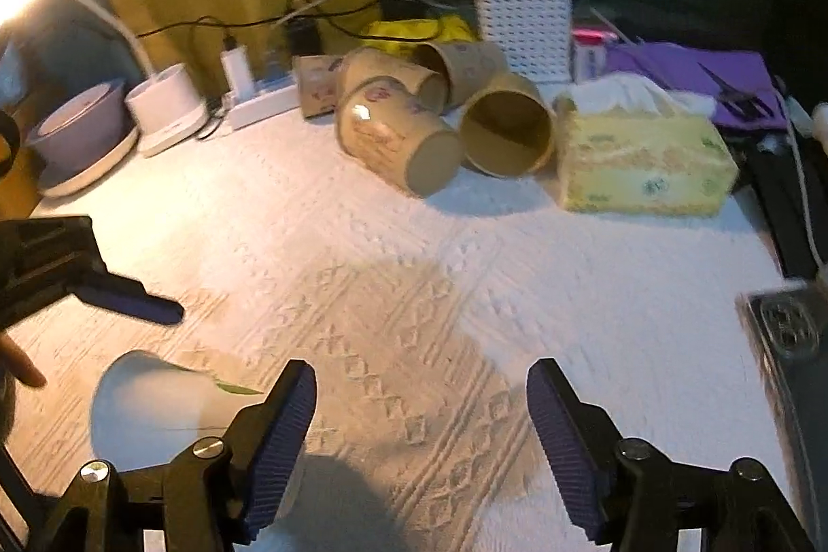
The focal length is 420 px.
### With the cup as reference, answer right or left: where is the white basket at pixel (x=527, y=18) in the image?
right

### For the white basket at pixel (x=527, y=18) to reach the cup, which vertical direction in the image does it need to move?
down

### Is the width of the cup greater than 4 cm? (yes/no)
yes

